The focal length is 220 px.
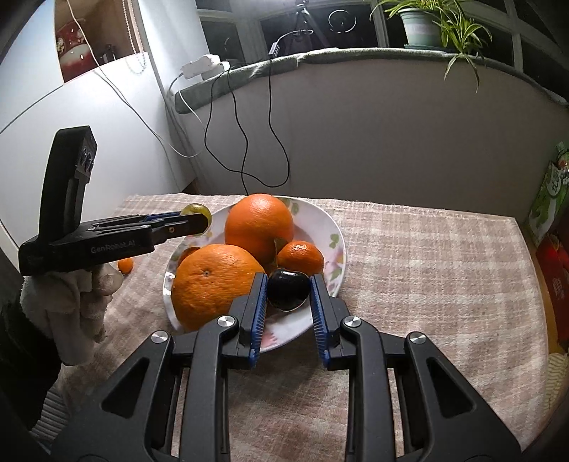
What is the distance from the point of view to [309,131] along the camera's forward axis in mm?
507

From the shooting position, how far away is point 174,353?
61 mm

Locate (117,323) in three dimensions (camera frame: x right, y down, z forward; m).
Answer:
(-0.212, 0.126, 0.193)

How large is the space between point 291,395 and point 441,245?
0.20 m

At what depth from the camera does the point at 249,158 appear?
0.61 meters

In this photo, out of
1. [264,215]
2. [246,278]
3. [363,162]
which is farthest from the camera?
[363,162]

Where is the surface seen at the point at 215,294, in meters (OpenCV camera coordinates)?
(-0.043, 0.043, 0.124)

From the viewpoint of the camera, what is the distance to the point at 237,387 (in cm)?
13.4

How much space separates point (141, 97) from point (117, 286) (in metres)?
0.63

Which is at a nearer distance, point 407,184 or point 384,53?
point 384,53

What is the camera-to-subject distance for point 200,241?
23.6 centimetres

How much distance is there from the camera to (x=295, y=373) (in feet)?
0.45

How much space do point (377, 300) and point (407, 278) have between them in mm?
37

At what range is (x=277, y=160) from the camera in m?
0.60

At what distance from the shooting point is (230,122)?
0.54 meters

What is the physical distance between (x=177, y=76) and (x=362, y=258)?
31.51 inches

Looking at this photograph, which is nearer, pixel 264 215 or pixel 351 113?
pixel 264 215
